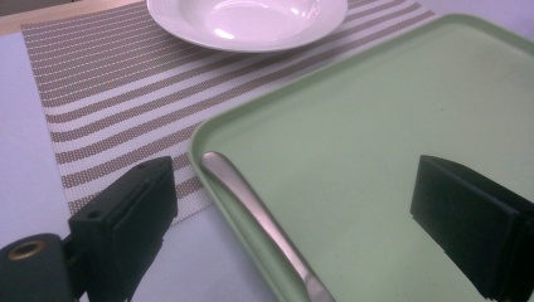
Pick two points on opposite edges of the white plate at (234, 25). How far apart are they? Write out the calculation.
True size ≈ 16.5 cm
Opposite edges: (160, 26), (338, 26)
Size in pixels = 338 - 160 = 178 px
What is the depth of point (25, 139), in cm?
20.1
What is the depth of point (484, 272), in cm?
6.7
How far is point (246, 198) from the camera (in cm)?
17.6
